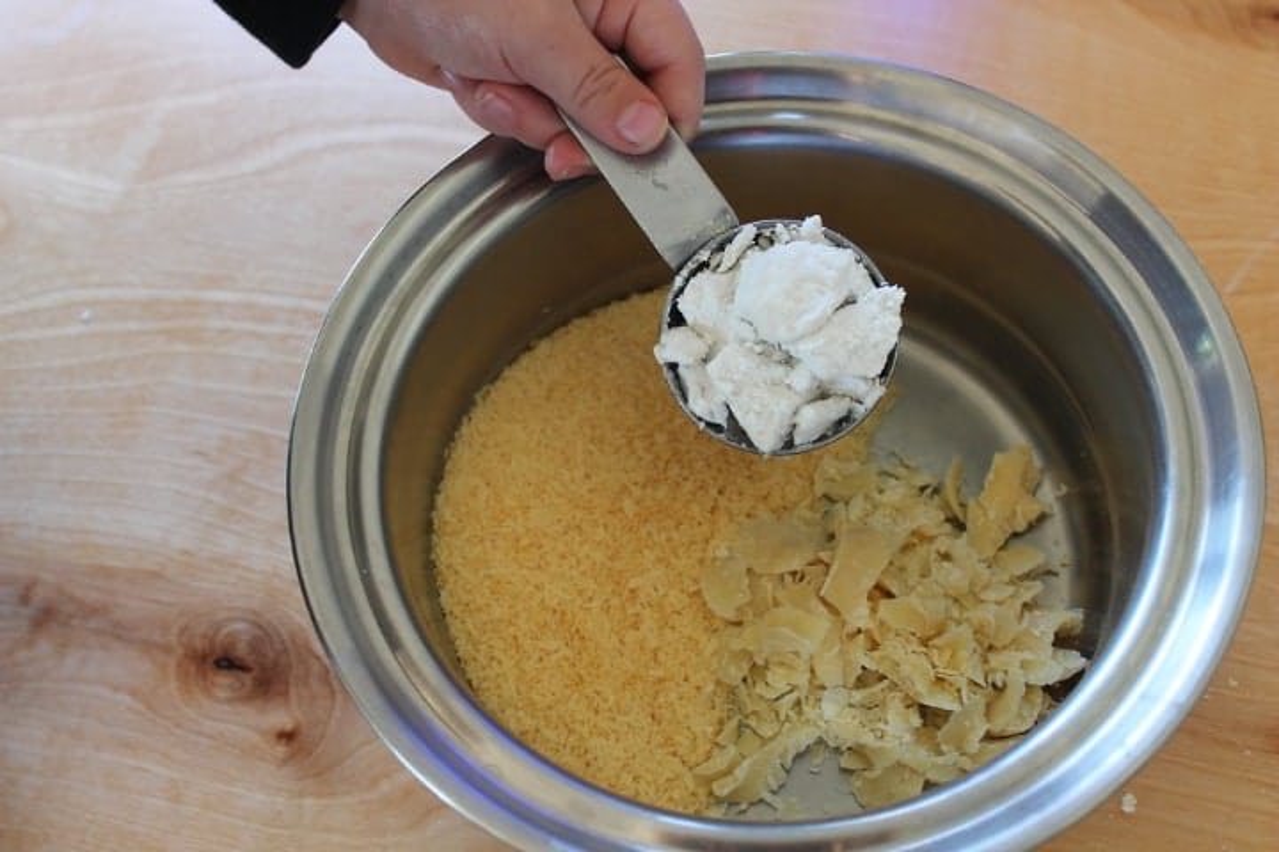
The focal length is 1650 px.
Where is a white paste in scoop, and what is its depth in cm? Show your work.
Pixel: (782, 336)
Endpoints: (679, 377), (903, 290)
Size in pixels = √((903 - 679)² + (377 - 290)²) = 240 px
Real size ≈ 6.1 cm
Distance from the camera = focal length · real size / size in pixels = 1650 · 6.1 / 240 = 41.9 cm
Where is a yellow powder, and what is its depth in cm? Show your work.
Pixel: (597, 554)
Endpoints: (587, 316), (611, 788)
Size in pixels = √((611 - 587)² + (788 - 316)²) = 473 px
Real size ≈ 13.2 cm
Distance from the camera = focal length · real size / size in pixels = 1650 · 13.2 / 473 = 46.0 cm
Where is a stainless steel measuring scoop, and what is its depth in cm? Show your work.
Pixel: (699, 247)
Endpoints: (567, 116), (823, 446)
Size in pixels = √((823 - 567)² + (446 - 116)²) = 418 px
Real size ≈ 11.0 cm
Distance from the camera = focal length · real size / size in pixels = 1650 · 11.0 / 418 = 43.4 cm
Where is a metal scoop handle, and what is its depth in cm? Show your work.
Pixel: (663, 194)
Endpoints: (562, 110), (714, 236)
Size in pixels = √((714 - 562)² + (236 - 110)²) = 197 px
Real size ≈ 5.2 cm
Distance from the camera = focal length · real size / size in pixels = 1650 · 5.2 / 197 = 43.6 cm
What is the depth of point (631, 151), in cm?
42.9
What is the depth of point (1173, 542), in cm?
40.7
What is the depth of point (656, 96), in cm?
43.3
